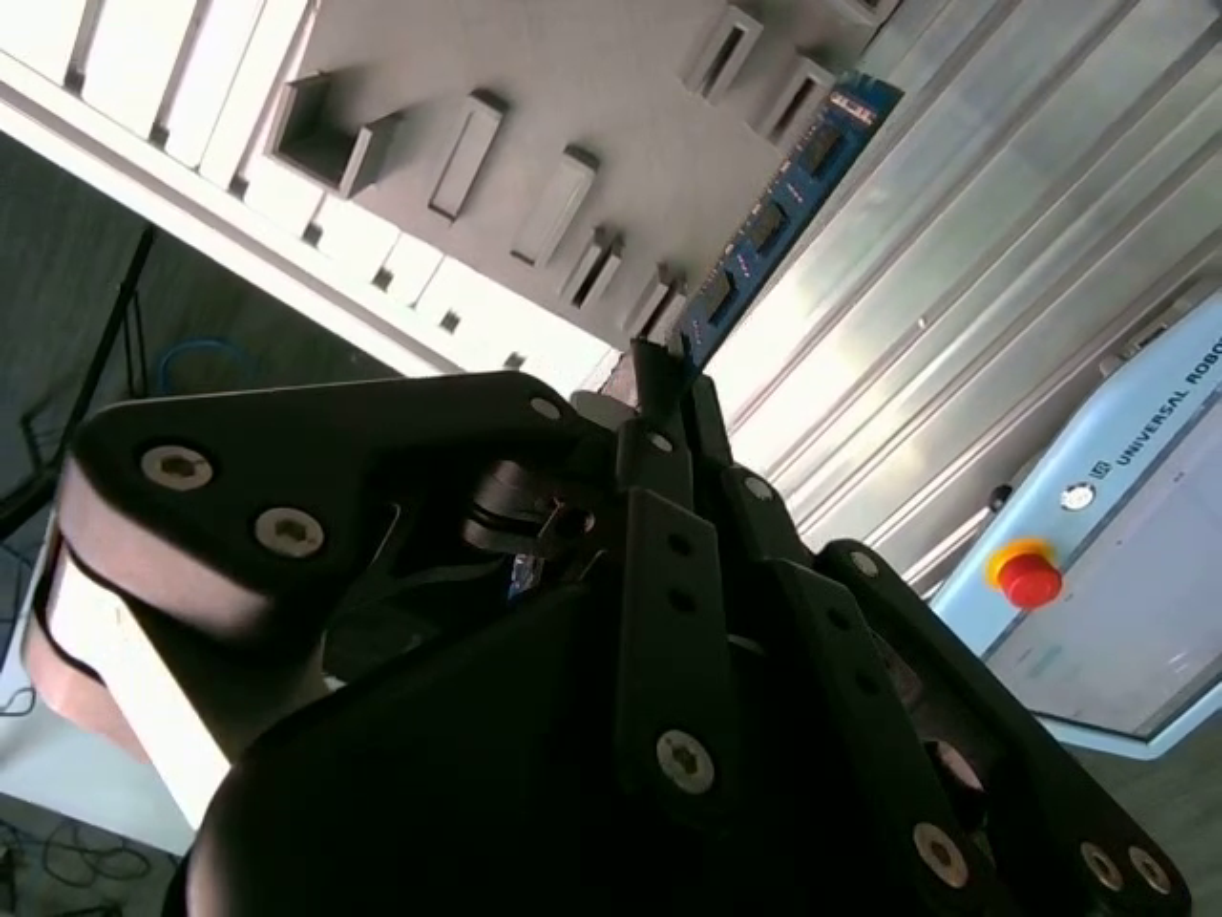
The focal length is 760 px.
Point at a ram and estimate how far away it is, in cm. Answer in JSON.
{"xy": [793, 182], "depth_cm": 15.3}
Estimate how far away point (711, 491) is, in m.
0.132
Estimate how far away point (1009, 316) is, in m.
0.383
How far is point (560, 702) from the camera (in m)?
0.075
